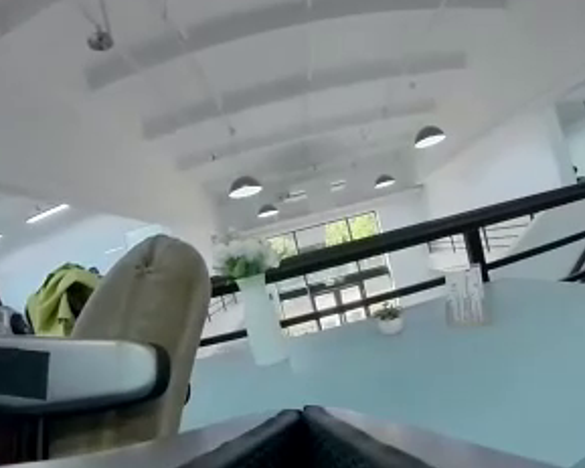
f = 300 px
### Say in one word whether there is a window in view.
Yes

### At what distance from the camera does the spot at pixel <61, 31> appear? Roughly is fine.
roughly 2.3m

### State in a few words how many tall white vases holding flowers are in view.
Just one

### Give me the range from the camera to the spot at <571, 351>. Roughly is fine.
roughly 0.4m

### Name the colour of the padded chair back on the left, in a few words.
Beige or tan

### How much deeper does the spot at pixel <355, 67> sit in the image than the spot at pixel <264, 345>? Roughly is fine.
roughly 3.5m

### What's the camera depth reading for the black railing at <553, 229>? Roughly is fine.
roughly 2.5m

